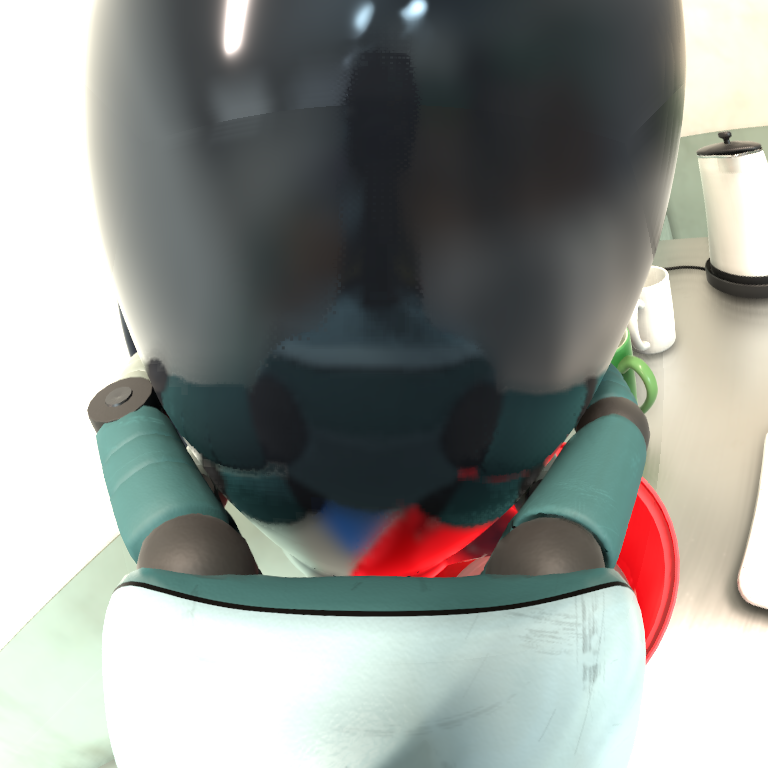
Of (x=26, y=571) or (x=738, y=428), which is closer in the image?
(x=26, y=571)

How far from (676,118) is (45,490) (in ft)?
1.155

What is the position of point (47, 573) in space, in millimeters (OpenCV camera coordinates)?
(-279, 157, 169)

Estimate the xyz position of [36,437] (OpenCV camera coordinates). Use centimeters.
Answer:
(-25.6, 3.9, 17.1)

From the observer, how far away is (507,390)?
0.135ft

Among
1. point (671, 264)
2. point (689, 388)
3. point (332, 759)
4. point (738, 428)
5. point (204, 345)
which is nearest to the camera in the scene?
point (332, 759)

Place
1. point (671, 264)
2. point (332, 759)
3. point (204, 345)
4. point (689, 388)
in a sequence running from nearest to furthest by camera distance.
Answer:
1. point (332, 759)
2. point (204, 345)
3. point (689, 388)
4. point (671, 264)

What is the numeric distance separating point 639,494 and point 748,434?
209 millimetres

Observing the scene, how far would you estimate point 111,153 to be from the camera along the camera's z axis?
2.7 centimetres

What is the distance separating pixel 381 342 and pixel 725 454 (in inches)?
14.31

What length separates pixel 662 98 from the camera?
2.3cm

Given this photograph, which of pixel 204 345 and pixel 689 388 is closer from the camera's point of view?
pixel 204 345

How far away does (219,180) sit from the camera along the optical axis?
0.083 ft

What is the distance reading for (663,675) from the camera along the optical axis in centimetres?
12.0

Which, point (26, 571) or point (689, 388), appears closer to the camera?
point (26, 571)

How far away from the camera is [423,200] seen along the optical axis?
2.6cm

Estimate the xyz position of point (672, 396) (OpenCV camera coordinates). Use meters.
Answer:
(0.319, 0.014, 0.303)

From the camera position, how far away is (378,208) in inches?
1.04

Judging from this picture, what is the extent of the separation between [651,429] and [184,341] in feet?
1.291

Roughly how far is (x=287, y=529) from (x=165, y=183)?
2.57 inches

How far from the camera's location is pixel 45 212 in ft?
0.510

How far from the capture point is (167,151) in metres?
0.024
